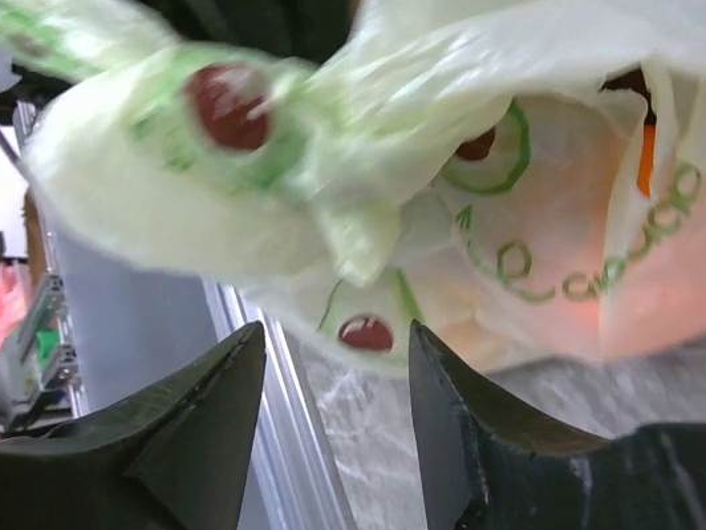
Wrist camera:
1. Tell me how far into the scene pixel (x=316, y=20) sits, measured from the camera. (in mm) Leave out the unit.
126
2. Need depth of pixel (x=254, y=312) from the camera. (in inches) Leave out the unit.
16.7
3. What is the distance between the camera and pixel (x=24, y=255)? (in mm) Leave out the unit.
1480
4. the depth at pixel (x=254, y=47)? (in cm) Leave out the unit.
12.4
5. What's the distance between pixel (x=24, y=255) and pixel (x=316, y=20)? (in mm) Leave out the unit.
1643
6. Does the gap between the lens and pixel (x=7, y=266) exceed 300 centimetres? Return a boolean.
False
